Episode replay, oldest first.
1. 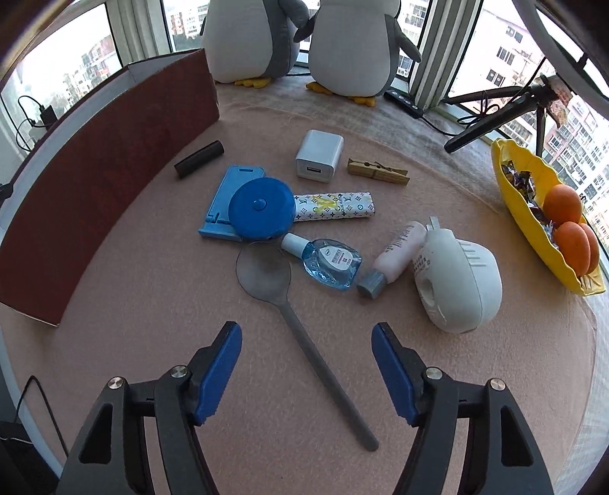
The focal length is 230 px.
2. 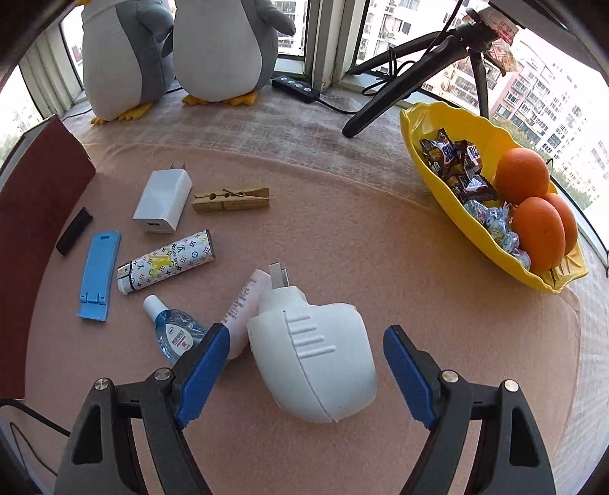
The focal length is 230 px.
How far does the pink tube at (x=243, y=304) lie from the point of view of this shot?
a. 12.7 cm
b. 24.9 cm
a

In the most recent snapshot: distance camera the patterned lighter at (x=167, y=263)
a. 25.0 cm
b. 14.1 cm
b

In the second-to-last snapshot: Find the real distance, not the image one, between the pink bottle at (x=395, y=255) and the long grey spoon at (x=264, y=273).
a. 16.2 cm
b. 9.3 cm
b

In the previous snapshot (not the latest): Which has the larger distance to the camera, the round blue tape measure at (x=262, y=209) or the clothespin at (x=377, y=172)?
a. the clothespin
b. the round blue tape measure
a

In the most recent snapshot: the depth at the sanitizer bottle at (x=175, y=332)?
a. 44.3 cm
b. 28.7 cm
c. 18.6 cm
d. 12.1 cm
d

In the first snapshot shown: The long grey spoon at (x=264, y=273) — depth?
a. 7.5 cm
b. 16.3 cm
b

